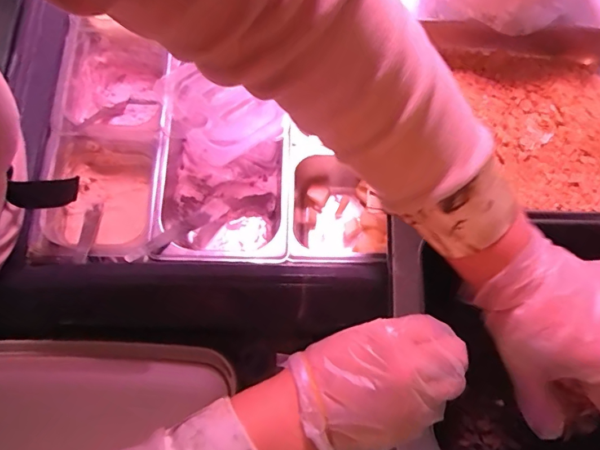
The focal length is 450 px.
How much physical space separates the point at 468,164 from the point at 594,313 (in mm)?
135

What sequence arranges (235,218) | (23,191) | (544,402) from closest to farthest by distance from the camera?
(544,402)
(23,191)
(235,218)

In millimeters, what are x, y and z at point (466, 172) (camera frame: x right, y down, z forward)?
(102, -32, 273)

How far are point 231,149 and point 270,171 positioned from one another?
0.08 metres

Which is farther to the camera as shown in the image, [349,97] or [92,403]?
[92,403]

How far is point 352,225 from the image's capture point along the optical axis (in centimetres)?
66.8

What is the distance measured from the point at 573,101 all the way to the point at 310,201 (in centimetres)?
36.9

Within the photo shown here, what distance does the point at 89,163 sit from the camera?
2.164ft

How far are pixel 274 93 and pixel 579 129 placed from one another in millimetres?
326

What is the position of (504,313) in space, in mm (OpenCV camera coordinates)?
(145, 63, 314)

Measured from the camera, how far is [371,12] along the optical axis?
0.739 feet

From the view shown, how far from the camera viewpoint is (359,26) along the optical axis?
225mm

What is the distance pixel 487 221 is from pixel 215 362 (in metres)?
0.27

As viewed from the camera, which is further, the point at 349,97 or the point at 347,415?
the point at 347,415

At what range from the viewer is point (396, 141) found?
0.28 m

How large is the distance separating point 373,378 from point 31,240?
50.3cm

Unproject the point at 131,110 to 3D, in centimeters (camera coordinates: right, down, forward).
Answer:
(-27.9, -19.0, 75.0)

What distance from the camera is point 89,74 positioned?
0.70 meters

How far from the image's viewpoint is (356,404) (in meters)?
0.28

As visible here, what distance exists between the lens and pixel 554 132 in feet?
1.43

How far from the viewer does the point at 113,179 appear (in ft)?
2.21

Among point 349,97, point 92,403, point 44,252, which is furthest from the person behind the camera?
point 44,252

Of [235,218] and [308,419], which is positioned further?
[235,218]
